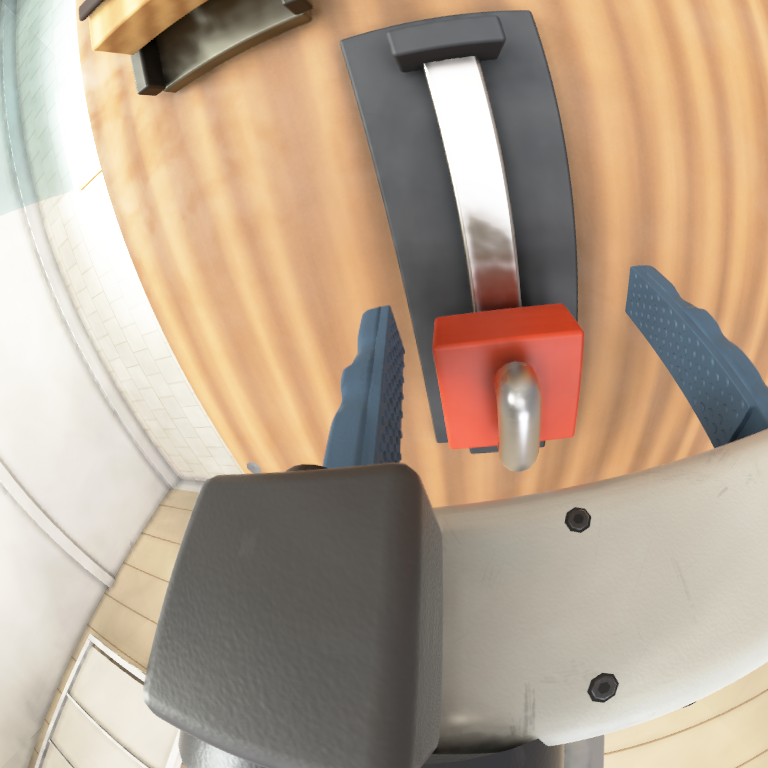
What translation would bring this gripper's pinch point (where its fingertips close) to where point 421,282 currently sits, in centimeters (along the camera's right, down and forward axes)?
(1.3, -2.8, 3.1)

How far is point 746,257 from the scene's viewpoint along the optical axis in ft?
0.380

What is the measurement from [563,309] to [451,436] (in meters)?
0.075

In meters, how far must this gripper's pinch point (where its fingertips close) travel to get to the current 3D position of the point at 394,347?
0.018

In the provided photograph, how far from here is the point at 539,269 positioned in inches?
5.92

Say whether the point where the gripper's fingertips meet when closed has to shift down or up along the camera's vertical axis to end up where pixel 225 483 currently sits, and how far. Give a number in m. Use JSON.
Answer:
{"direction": "down", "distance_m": 0.036}

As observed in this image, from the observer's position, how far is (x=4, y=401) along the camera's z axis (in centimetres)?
84.1

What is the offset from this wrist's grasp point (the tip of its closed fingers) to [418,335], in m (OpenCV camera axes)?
(0.012, -0.003, 0.048)

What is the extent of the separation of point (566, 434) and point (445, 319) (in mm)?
76

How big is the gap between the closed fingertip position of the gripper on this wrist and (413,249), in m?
0.048

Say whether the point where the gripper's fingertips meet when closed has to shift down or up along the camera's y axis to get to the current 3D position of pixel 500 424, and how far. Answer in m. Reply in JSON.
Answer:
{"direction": "down", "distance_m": 0.037}

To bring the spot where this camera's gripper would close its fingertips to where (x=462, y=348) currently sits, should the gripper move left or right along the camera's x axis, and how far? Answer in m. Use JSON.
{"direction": "right", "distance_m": 0.023}

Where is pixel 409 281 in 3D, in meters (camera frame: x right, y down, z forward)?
(0.013, -0.051, 0.166)

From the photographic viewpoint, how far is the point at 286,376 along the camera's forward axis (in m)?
0.224

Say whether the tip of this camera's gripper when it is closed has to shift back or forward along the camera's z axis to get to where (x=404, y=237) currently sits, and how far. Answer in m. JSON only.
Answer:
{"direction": "forward", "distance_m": 0.019}

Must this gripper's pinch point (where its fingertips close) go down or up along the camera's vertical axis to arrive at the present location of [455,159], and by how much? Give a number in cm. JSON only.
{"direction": "up", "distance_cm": 7.1}

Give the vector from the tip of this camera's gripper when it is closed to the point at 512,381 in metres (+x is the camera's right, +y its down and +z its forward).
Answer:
(0.037, 0.022, -0.026)

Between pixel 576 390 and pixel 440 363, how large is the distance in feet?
0.193

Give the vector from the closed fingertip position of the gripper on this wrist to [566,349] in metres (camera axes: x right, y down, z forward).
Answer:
(0.063, 0.010, -0.017)

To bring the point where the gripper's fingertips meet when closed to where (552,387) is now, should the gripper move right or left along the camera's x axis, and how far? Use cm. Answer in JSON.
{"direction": "right", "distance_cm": 6.2}
